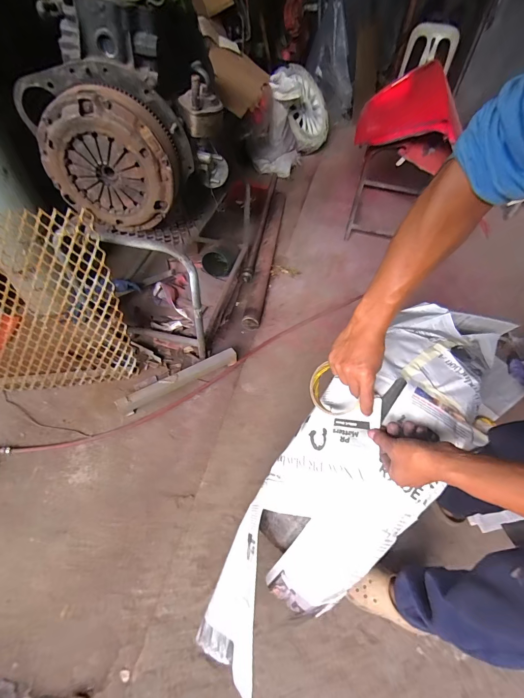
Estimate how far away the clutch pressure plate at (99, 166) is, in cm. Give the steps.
Opposite edges: (109, 86), (110, 226)
Real size ≈ 32.8 cm
Size in the image = √((110 − 109)² + (226 − 86)²) = 140 px
Focal length ≈ 320 px
Depth = focal length × real size ÷ size in the image = 320 × 32.8 ÷ 140 = 75.0 cm
